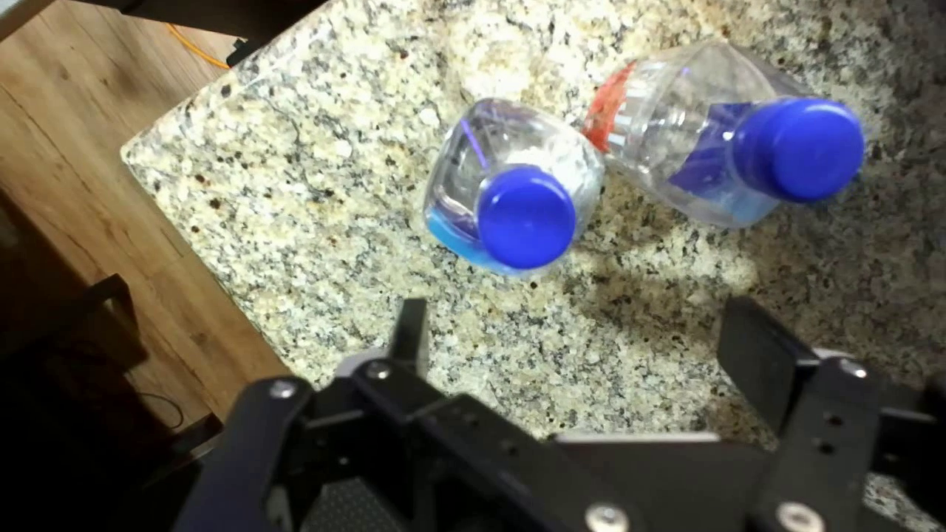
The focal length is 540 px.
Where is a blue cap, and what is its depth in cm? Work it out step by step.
Position in the image: (800, 135)
Edges: (798, 99), (798, 202)
Apparent span = 202 - 99 = 103 px
Actual span: about 2.9 cm
Distance from the camera = focal length * actual span / apparent span = 540 * 2.9 / 103 = 15.2 cm
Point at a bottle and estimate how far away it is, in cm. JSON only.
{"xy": [707, 126], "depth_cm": 18.9}
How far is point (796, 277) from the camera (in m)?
0.358
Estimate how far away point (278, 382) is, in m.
0.108
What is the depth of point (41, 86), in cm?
110.6
